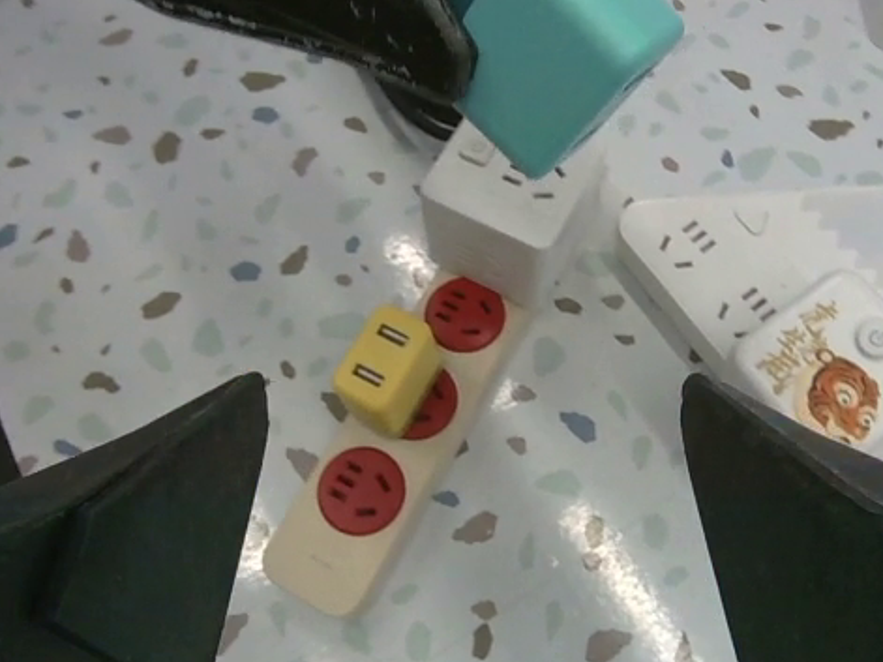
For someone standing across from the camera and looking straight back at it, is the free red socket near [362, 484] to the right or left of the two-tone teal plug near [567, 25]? right
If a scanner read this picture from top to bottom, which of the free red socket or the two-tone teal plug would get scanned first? the two-tone teal plug
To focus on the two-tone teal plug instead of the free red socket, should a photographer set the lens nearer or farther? nearer
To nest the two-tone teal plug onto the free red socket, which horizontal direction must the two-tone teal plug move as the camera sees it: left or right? left
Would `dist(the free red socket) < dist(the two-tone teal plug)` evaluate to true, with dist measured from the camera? no
